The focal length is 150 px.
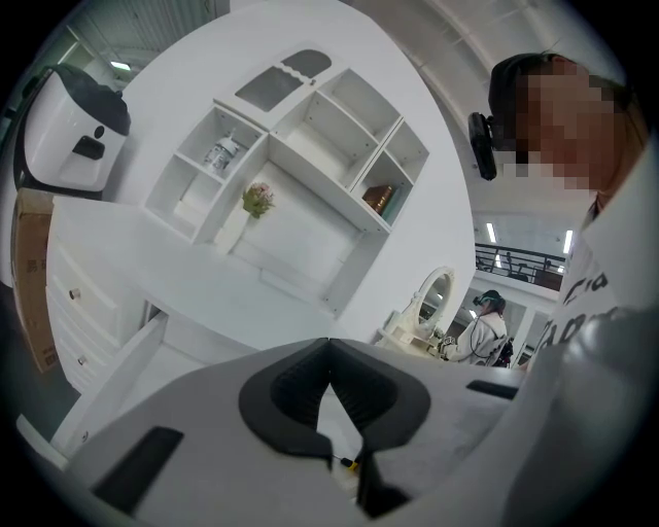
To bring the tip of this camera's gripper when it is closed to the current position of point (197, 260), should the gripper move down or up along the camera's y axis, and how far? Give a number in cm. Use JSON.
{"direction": "up", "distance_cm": 6.5}

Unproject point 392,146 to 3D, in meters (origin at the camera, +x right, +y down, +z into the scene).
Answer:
(0.448, -0.837, 0.899)

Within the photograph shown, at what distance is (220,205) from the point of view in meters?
0.524

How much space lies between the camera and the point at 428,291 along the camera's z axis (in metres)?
1.519

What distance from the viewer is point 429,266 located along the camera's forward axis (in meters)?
1.332

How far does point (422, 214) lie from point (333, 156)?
0.863m

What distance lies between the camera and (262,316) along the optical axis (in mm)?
389

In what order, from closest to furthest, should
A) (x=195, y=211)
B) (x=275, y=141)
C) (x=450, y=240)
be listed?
(x=275, y=141) → (x=195, y=211) → (x=450, y=240)

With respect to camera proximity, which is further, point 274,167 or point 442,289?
point 442,289

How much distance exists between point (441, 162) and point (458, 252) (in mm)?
1042

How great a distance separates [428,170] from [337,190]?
3.531ft

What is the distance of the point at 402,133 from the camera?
2.481ft

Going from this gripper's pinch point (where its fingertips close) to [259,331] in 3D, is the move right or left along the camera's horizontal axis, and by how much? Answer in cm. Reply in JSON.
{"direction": "left", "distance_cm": 16.8}

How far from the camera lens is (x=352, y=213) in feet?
2.642

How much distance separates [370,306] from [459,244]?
1408 millimetres

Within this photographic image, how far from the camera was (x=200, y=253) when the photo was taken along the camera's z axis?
0.458 m

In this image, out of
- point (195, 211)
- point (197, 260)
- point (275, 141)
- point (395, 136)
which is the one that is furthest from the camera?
point (395, 136)

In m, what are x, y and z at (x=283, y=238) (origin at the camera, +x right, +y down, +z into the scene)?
(-0.251, -0.144, 0.824)

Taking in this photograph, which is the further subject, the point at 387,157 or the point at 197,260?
the point at 387,157

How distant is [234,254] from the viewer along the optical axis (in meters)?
0.723

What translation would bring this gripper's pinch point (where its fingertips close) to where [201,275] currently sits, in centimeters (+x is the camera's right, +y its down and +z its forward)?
(-36.1, -2.3, 24.6)

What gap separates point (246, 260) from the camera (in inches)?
29.78

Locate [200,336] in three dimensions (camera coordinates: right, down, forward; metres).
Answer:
(-0.264, 0.146, 0.246)

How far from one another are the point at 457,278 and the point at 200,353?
92.36 inches

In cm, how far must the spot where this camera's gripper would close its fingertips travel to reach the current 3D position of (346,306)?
67.0

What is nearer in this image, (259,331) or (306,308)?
(259,331)

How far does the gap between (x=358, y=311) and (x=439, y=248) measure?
1.036 metres
